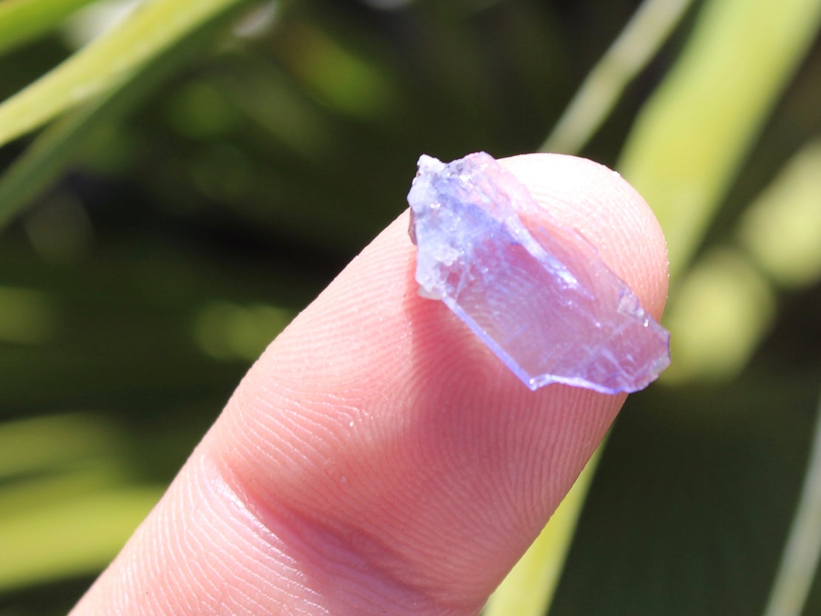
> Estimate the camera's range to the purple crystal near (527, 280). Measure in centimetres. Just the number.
7.7
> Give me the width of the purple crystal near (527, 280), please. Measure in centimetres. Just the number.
0.7
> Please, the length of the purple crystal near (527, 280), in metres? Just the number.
0.015
